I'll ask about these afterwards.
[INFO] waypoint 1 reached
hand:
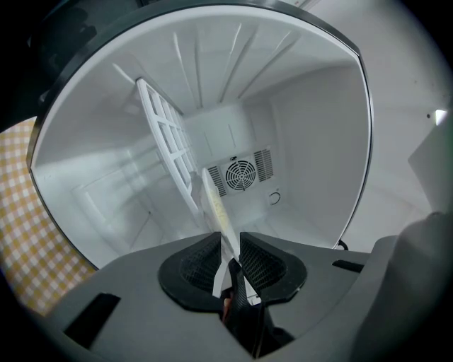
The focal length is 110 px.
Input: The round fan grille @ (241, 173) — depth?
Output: The round fan grille @ (241, 173) appears at a camera distance of 10.6 in.
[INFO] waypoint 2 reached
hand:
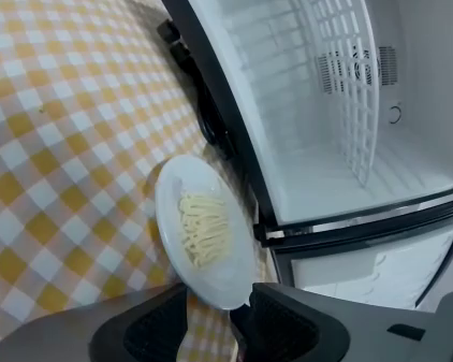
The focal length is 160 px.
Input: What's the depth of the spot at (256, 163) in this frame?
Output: From where the picture was taken, the spot at (256, 163) is about 8.4 in away.
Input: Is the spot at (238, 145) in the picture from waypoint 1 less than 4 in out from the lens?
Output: No.
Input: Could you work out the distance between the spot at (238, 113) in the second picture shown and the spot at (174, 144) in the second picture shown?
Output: The straight-line distance between the spot at (238, 113) in the second picture shown and the spot at (174, 144) in the second picture shown is 3.1 in.
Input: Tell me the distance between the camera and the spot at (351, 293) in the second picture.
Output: From the lens, the spot at (351, 293) in the second picture is about 10.5 in away.
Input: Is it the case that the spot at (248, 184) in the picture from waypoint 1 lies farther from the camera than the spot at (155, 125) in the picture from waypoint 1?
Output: Yes.
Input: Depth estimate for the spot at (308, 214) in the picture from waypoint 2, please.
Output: The depth of the spot at (308, 214) in the picture from waypoint 2 is 10.8 in.
